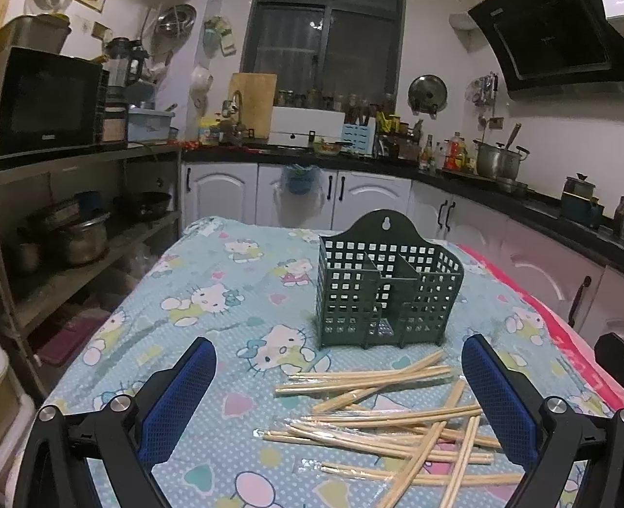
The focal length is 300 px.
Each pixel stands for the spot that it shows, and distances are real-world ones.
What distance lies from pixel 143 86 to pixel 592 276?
1.827 m

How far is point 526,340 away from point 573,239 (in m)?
0.326

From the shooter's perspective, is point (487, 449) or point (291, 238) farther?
point (291, 238)

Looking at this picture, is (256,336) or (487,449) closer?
(487,449)

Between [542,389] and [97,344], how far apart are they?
569mm

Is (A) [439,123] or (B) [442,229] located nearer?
(B) [442,229]

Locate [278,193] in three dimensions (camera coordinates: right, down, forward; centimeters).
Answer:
(-17.5, -31.4, 153.2)

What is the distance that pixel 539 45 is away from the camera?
82.3 cm

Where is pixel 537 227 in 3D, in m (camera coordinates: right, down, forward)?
(0.582, -0.073, 0.616)

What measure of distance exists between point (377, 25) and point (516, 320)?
90.59 inches

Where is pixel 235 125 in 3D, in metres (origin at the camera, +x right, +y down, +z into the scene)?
(-0.494, -0.816, 1.746)

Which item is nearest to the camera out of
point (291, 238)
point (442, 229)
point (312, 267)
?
point (312, 267)

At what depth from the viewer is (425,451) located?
0.667 ft

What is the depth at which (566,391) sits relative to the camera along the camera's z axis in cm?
25.7

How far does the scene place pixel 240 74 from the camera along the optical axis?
5.757ft

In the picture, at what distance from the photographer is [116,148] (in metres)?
0.860

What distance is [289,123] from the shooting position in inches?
75.68

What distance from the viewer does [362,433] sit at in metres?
0.233

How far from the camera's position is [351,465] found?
0.203 meters

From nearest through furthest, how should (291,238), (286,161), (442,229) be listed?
(291,238) < (442,229) < (286,161)

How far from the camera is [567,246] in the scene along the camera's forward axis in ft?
1.690

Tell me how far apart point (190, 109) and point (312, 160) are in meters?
0.914

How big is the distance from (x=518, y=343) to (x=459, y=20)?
2.324 m
